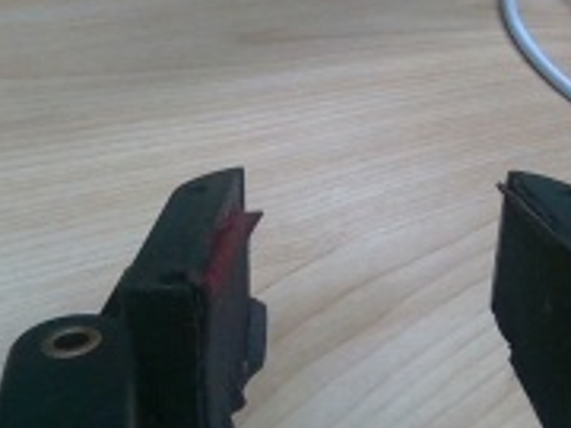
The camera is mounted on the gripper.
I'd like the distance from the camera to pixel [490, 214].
Pixel [490, 214] sits about 22.0 cm away.
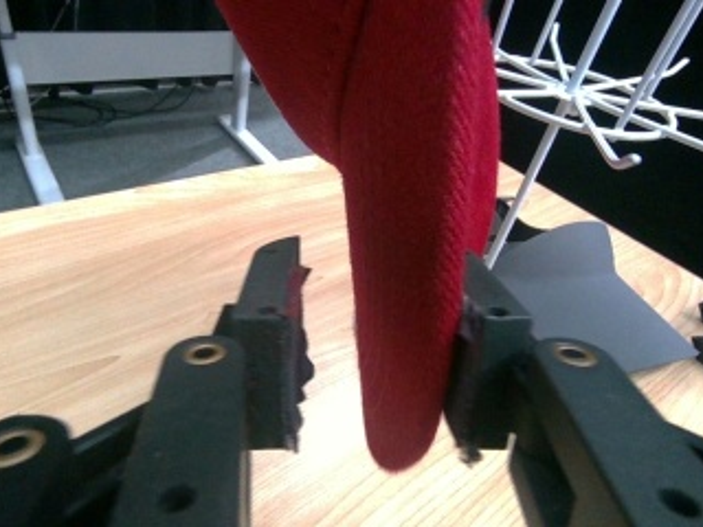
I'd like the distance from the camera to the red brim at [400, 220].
The red brim at [400, 220] sits about 7.7 cm away.
